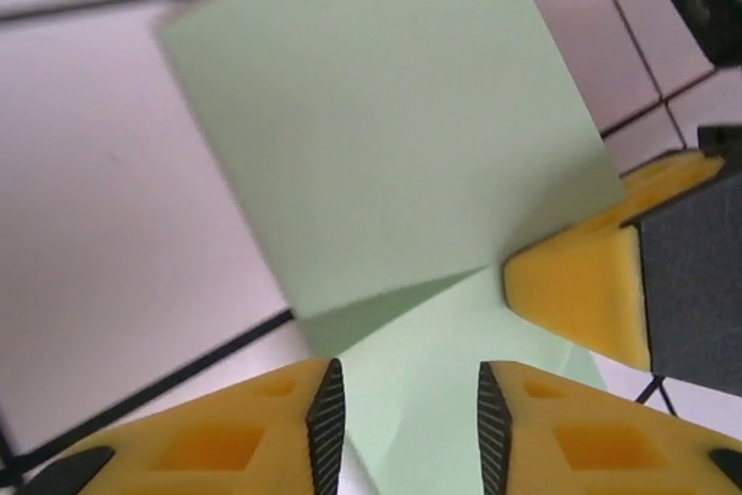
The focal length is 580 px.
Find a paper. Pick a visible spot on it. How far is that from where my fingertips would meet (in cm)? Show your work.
Where the fingertips would meet: pixel (411, 386), depth ≈ 9.4 cm
Paper: pixel (384, 99), depth ≈ 15.9 cm
Forward = object depth - fingertip depth = 15.9 - 9.4 = 6.5 cm
Right of the fingertips ≈ -0.6 cm
Down from the fingertips ≈ -5.5 cm
Straight-line distance = √(forward² + right² + down²) = √(6.5² + (-0.6)² + (-5.5)²) = 8.5 cm
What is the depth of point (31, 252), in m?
0.133
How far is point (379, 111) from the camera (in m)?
0.159
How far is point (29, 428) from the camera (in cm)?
12.5
